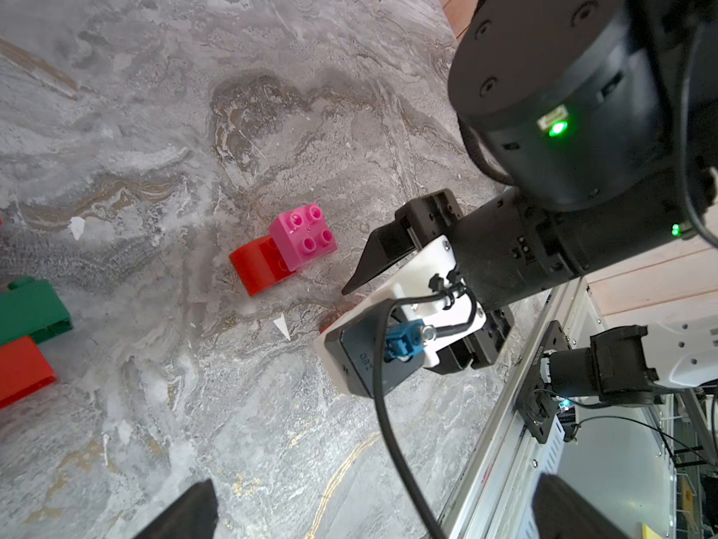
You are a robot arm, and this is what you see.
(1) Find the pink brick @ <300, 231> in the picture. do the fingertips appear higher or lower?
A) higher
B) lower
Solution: B) lower
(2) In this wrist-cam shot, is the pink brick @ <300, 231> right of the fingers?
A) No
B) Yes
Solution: A) No
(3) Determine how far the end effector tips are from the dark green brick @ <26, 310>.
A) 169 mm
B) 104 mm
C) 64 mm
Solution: A) 169 mm
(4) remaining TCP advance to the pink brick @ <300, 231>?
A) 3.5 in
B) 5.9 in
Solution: B) 5.9 in
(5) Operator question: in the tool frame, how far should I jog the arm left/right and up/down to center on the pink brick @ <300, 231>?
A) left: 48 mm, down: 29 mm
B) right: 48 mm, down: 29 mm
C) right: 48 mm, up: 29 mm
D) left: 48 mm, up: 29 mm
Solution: D) left: 48 mm, up: 29 mm
